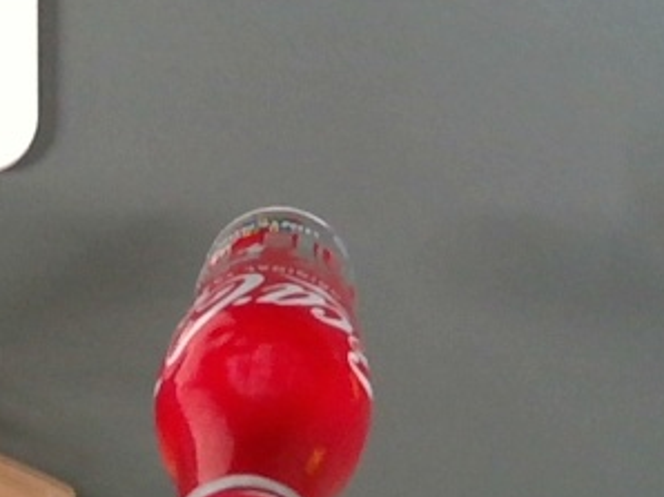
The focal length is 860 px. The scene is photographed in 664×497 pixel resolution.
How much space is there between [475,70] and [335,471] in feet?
1.104

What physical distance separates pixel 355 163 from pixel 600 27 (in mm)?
148

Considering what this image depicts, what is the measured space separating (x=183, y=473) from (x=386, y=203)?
1.102 ft

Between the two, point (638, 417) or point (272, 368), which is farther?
point (638, 417)

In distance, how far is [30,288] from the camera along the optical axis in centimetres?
49.6

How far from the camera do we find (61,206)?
481mm

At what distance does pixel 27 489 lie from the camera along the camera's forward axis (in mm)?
516

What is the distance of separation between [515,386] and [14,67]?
1.128 feet

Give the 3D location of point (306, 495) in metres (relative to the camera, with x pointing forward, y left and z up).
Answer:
(0.158, 0.005, -0.046)

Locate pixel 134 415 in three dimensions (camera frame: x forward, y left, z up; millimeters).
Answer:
(525, 123, -104)

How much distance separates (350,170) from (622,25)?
0.163 m

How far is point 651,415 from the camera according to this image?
1.772 feet

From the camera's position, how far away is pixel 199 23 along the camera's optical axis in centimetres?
45.4

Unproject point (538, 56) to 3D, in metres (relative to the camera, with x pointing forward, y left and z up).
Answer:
(0.468, -0.110, 0.102)

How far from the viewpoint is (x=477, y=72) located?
469mm

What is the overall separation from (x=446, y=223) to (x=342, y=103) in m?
0.091

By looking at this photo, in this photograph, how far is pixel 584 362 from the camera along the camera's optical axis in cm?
52.6

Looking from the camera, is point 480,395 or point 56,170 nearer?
point 56,170

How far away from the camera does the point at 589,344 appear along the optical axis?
1.715 ft

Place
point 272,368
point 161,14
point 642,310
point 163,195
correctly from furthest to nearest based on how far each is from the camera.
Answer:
point 642,310 → point 163,195 → point 161,14 → point 272,368

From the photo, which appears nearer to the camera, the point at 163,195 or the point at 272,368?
the point at 272,368

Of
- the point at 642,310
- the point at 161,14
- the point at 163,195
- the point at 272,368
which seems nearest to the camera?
the point at 272,368

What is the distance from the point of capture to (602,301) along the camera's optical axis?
515 mm
